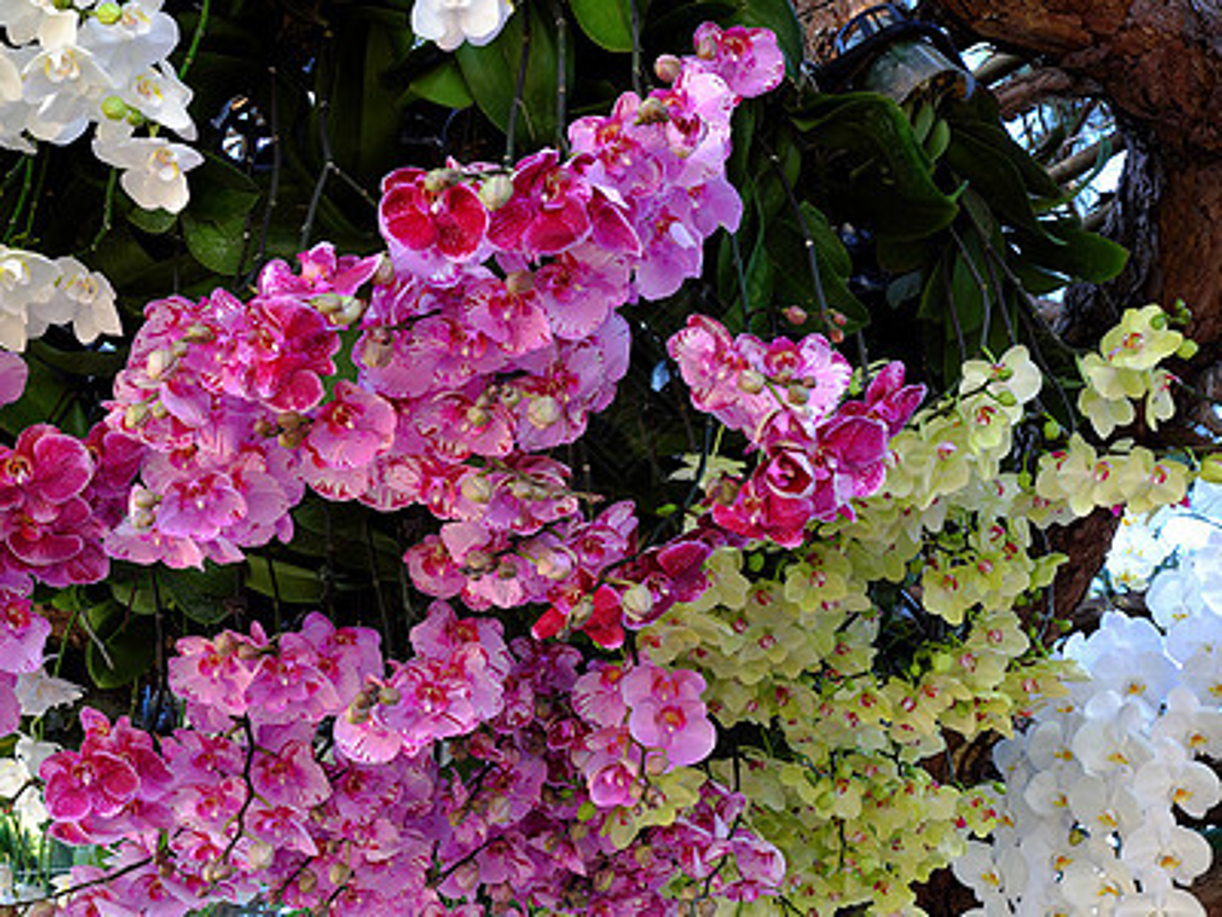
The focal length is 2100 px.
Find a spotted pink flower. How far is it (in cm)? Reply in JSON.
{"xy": [432, 215], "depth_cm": 134.0}
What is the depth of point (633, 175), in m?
1.359
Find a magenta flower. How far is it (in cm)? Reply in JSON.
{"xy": [29, 472], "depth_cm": 151.5}
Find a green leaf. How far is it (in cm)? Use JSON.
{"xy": [875, 166], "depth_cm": 186.5}
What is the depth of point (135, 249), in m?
1.733
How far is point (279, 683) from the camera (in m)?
1.687
